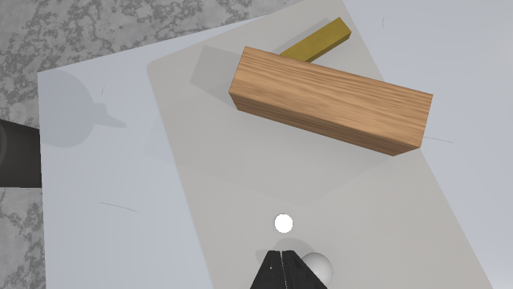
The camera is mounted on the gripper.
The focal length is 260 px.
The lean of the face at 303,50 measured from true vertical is 90°.
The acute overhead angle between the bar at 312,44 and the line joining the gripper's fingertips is 31°.
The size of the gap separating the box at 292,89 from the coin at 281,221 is 0.098 m.
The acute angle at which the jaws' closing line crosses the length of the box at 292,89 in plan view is 19°.
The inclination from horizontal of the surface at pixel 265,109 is 90°.
